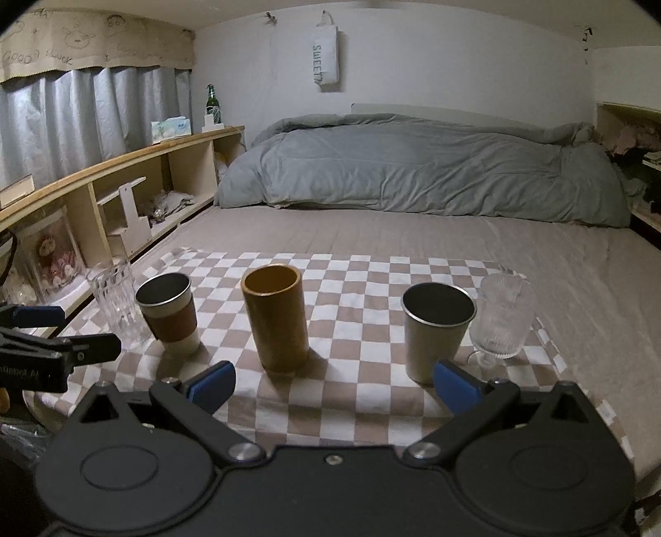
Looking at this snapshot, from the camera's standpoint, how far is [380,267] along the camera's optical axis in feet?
1.96

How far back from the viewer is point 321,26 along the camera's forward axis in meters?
1.03

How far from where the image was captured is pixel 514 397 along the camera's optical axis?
0.245ft

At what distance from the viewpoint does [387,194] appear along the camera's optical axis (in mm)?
1117

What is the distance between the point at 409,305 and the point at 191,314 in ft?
0.92

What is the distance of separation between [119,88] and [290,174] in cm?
87.0

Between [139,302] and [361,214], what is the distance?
907 mm

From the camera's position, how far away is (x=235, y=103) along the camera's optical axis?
4.379 ft

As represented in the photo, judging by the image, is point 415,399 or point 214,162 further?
point 214,162

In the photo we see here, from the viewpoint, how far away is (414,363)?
34.0 centimetres

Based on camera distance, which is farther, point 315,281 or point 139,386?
point 315,281

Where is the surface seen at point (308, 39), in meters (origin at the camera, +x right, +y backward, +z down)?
(-0.141, -1.135, -1.196)

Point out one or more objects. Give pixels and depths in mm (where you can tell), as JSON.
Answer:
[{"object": "cream cup", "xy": [436, 331], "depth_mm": 295}, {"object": "small stemmed glass", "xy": [500, 318]}, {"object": "brown cup", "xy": [276, 318], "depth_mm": 337}]

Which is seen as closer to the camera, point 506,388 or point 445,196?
point 506,388

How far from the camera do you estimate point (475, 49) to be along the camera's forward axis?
105.2cm

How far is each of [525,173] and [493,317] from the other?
110.5 centimetres

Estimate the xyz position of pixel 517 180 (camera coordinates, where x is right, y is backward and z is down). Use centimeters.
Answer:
(73.5, -105.5, -43.6)

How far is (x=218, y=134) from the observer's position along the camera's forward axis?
1183 mm
